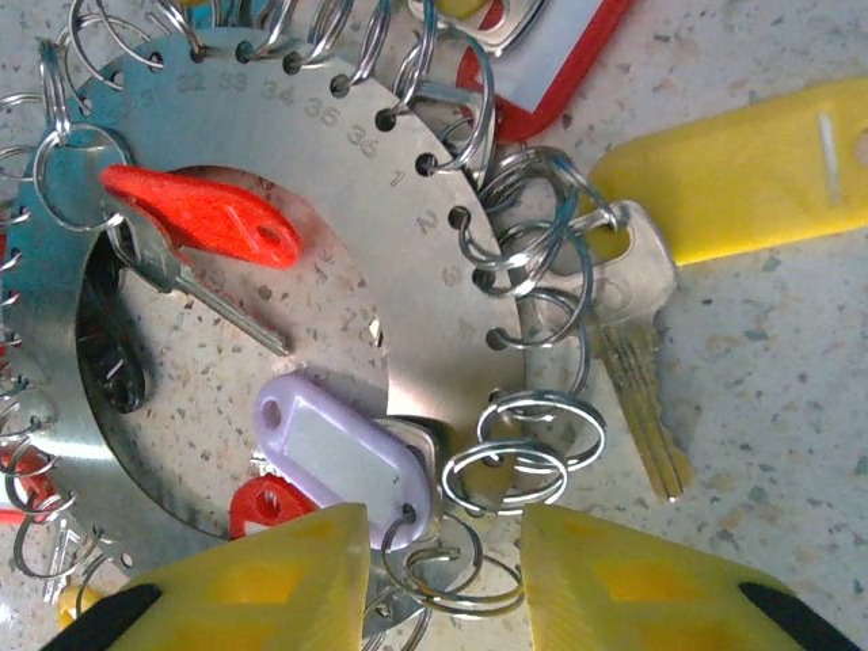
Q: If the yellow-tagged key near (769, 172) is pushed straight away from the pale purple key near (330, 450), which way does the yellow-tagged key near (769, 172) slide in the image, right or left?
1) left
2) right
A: 2
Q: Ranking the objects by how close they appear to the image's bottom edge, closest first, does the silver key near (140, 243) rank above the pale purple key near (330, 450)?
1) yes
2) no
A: 2
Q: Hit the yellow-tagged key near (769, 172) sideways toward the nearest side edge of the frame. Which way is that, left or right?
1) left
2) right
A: 2
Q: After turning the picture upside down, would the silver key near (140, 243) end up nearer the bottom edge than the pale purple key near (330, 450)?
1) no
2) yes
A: 2
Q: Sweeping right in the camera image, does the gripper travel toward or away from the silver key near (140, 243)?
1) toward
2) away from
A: 2
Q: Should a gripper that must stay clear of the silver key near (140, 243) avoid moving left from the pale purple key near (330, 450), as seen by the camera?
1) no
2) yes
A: 2
